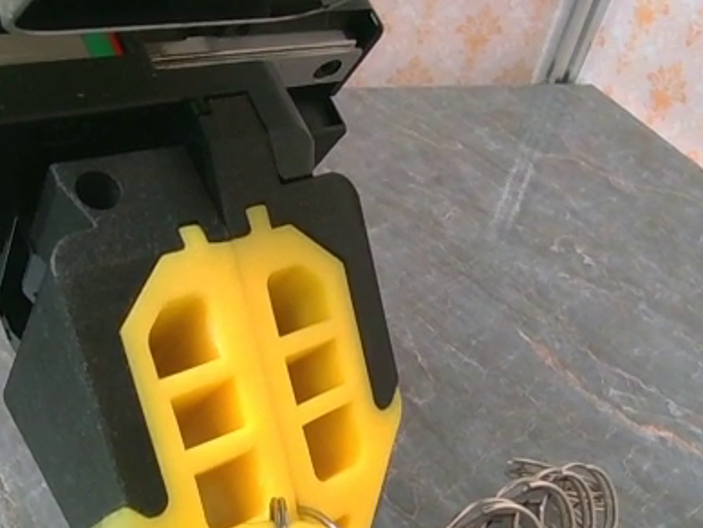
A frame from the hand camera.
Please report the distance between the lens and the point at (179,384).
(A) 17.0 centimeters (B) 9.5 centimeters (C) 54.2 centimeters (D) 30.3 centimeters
(B)
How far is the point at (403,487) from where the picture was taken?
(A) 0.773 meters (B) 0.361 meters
(B)
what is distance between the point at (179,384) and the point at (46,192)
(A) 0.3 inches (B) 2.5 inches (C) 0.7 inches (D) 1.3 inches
(D)
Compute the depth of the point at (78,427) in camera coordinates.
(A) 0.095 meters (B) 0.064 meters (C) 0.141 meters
(A)
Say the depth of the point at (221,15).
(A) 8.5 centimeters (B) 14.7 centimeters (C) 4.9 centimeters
(A)
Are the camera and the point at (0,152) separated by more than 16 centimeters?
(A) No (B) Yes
(A)
